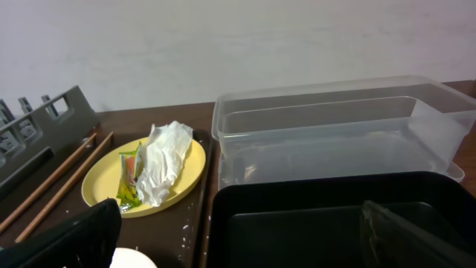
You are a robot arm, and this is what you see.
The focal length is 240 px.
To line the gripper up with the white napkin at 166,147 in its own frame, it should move 4.5in to the left and 4.5in down.
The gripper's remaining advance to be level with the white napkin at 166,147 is 10.8in.
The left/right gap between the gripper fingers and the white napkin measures 4.5in to the left.
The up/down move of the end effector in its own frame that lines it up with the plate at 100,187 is 6.1in down.
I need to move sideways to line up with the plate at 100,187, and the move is 8.2in to the left.
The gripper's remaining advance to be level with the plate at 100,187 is 8.8in.
